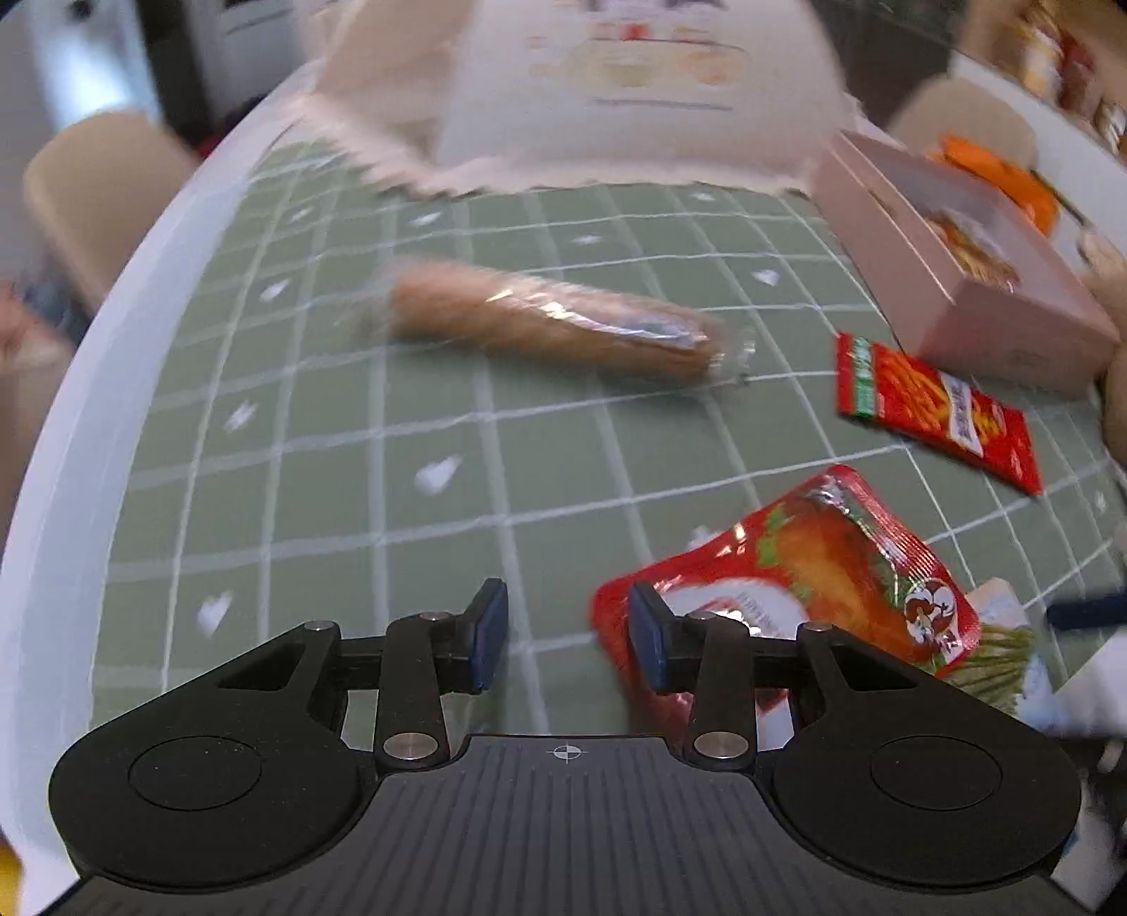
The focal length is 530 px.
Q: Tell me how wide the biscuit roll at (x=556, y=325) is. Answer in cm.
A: ~3.7 cm.
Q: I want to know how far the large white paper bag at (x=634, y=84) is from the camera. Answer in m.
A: ~0.324 m.
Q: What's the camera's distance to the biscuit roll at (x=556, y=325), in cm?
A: ~22.1 cm.
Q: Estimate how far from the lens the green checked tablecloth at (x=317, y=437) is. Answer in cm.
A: ~21.6 cm.
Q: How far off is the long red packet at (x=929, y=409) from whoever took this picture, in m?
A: ~0.222 m.
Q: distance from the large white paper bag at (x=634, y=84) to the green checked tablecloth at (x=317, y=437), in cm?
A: ~34.1 cm.
